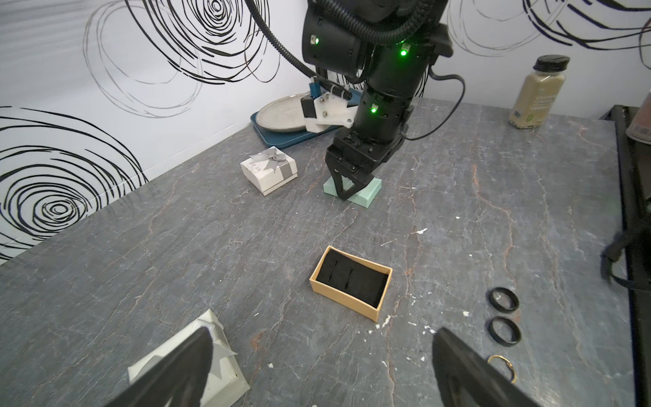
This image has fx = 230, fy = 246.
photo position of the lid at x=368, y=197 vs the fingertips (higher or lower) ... Higher.
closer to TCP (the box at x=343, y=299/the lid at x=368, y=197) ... The box.
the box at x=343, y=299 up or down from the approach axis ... Down.
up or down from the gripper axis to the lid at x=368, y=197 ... Down.
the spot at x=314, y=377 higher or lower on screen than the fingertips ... Lower.
